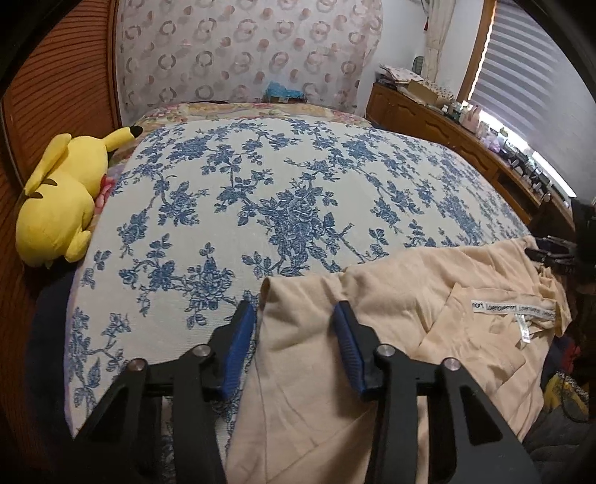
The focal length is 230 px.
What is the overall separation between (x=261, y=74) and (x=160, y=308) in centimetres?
206.2

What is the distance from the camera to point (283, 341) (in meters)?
0.108

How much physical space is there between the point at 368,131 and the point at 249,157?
24.7 centimetres

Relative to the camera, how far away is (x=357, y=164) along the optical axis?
10.25 inches

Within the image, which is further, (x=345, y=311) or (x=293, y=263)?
(x=293, y=263)

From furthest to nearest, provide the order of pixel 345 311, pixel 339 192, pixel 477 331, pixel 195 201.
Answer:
1. pixel 339 192
2. pixel 195 201
3. pixel 477 331
4. pixel 345 311

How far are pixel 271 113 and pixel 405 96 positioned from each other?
125.6 centimetres

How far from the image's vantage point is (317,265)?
153 millimetres

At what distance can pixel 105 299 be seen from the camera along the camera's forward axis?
109 millimetres

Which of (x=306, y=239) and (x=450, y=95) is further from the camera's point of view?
(x=450, y=95)

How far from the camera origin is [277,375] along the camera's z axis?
98 millimetres

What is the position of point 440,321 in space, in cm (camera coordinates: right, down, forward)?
(9.5, 4.8, 12.2)

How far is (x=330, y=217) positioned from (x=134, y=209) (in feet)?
0.559

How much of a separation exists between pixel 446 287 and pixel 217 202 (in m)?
0.194

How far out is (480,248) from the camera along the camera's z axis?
177 mm

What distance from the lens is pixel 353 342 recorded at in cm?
8.2

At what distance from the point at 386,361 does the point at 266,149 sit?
0.247m

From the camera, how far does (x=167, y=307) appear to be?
118 millimetres

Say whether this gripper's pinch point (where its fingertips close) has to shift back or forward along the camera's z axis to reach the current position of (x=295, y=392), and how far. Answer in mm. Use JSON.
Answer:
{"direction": "back", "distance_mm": 38}

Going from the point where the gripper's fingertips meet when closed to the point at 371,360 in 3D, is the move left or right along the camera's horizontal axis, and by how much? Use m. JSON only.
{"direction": "right", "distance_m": 0.028}

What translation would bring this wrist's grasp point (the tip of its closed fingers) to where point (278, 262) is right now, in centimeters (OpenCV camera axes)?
(-1.1, -2.5, 1.9)

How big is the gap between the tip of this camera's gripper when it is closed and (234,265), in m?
0.047

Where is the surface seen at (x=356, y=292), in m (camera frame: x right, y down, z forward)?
(0.036, 0.026, 0.128)

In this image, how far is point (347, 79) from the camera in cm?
166.2

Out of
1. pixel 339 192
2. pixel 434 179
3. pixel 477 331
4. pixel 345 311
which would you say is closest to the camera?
pixel 345 311

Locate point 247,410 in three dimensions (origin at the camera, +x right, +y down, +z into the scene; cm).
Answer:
(-2.3, 7.8, 8.8)

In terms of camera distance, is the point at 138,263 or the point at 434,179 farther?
the point at 434,179
